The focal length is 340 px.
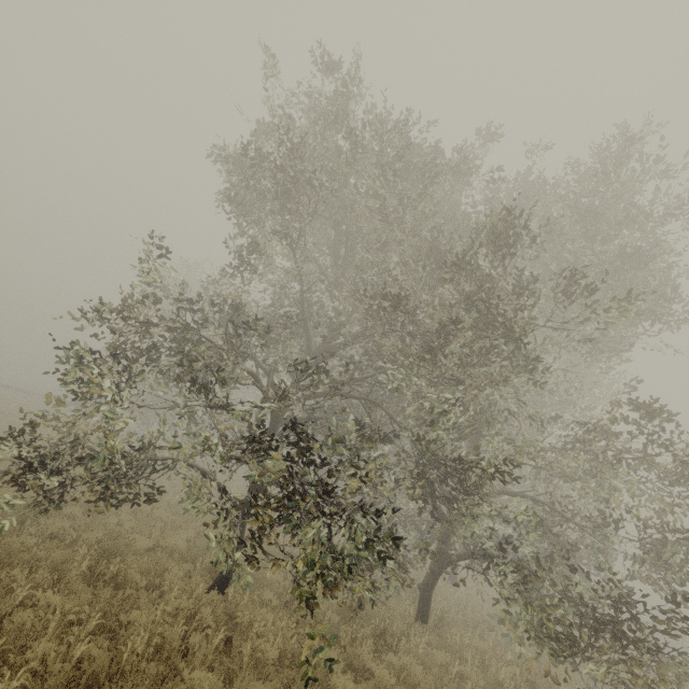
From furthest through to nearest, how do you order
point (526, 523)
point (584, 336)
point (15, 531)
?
point (584, 336) > point (15, 531) > point (526, 523)

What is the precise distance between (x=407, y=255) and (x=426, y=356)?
2980 millimetres

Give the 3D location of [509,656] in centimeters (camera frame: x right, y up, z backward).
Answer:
(497, -937, -1036)

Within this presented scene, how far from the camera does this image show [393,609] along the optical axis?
403 inches

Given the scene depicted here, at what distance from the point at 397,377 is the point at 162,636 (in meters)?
6.59

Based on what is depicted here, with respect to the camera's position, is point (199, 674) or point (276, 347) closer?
point (199, 674)

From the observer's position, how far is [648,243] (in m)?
11.8

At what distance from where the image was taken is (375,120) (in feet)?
25.6

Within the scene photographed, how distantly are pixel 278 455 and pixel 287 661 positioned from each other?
12.5 feet

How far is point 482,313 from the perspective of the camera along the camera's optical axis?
22.8ft

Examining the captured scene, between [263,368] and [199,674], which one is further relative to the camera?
[263,368]

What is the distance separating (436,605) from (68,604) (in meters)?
11.2

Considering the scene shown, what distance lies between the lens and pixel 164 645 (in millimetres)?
5715

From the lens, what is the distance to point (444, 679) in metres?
7.93

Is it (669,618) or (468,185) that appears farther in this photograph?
(468,185)

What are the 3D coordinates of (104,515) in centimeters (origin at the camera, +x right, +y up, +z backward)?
(-784, -558, -1127)

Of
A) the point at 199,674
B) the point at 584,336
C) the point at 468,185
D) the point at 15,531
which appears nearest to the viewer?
the point at 199,674

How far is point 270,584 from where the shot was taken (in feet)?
33.0

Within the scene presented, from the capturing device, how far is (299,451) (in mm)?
5543

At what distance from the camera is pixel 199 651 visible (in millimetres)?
5961

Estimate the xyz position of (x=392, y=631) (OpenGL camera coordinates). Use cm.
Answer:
(130, -781, -938)

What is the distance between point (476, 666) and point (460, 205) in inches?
536
